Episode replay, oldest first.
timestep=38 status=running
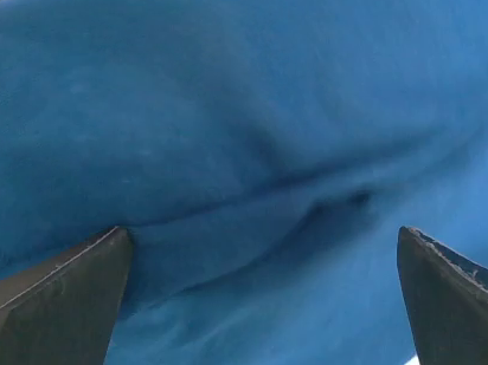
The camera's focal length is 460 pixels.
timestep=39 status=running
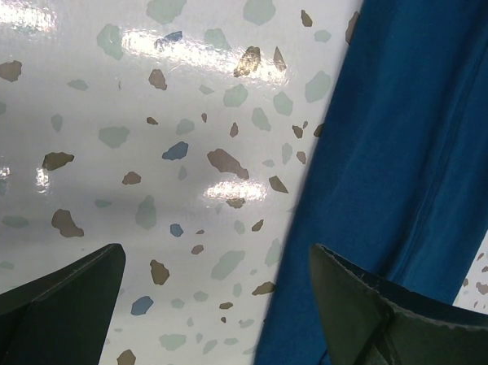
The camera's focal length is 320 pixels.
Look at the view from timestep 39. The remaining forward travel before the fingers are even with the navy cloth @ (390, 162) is 3.5 in.
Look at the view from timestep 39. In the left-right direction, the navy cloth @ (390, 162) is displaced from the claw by 4.9 in right.
